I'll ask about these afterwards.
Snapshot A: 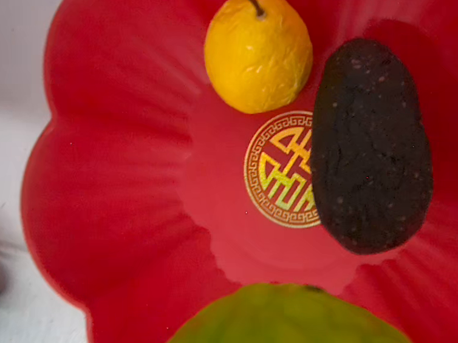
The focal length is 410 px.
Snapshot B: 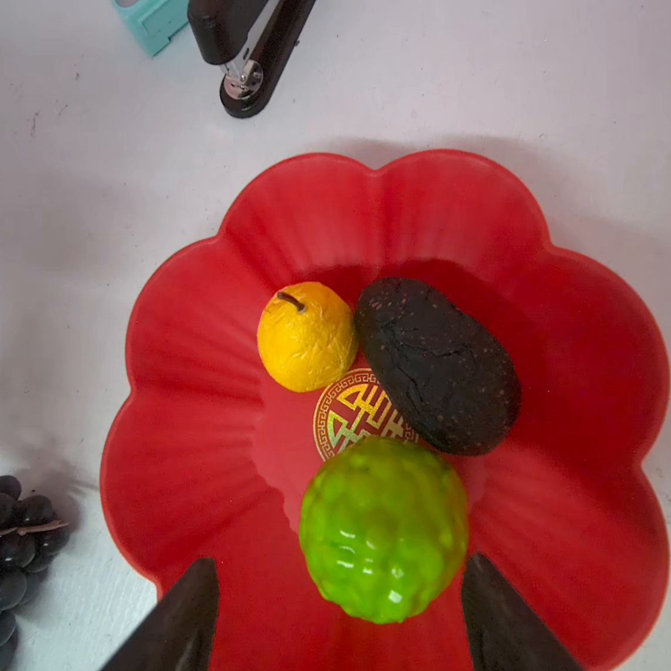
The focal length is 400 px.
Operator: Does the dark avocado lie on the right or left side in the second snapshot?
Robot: right
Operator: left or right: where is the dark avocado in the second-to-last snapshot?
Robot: right
